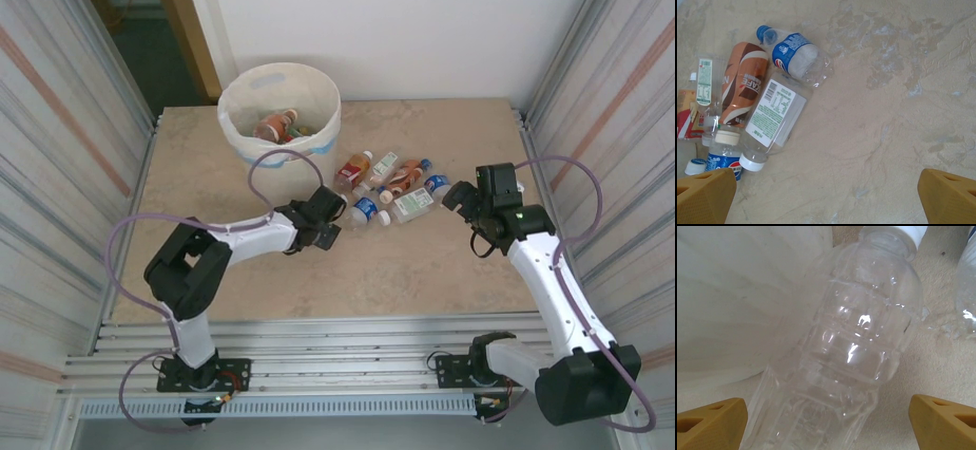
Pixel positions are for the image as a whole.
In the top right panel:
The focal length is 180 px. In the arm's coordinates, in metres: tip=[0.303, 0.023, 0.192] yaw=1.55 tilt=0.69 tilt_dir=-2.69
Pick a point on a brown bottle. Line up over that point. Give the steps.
Brown bottle: at (745, 84)
Going straight down, the gripper lands at: (872, 151)
Error right in the picture ≈ -0.178 m
Error up in the picture ≈ 0.099 m
Picture right, in the arm's axes = (cos(yaw), sin(yaw)) = (cos(1.55), sin(1.55)) = (0.021, 1.000)
Picture up, in the arm's axes = (-sin(yaw), cos(yaw)) = (-1.000, 0.021)
Move = error right × picture right + error up × picture up = -0.178 × (0.021, 1.000) + 0.099 × (-1.000, 0.021) = (-0.103, -0.176) m
New position = tip + move = (0.303, 0.023) + (-0.103, -0.176) = (0.200, -0.153) m
Distance to move = √((-0.103)² + (-0.176)²) = 0.204 m
Lined up already (within 0.02 m)? 0.204 ≥ 0.02, so no
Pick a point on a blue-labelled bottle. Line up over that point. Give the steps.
Blue-labelled bottle: at (793, 53)
Going straight down, the gripper lands at: (872, 151)
Error right in the picture ≈ -0.100 m
Error up in the picture ≈ 0.139 m
Picture right, in the arm's axes = (cos(yaw), sin(yaw)) = (cos(1.55), sin(1.55)) = (0.021, 1.000)
Picture up, in the arm's axes = (-sin(yaw), cos(yaw)) = (-1.000, 0.021)
Move = error right × picture right + error up × picture up = -0.100 × (0.021, 1.000) + 0.139 × (-1.000, 0.021) = (-0.141, -0.097) m
New position = tip + move = (0.303, 0.023) + (-0.141, -0.097) = (0.162, -0.074) m
Distance to move = √((-0.141)² + (-0.097)²) = 0.171 m
Lined up already (within 0.02 m)? 0.171 ≥ 0.02, so no
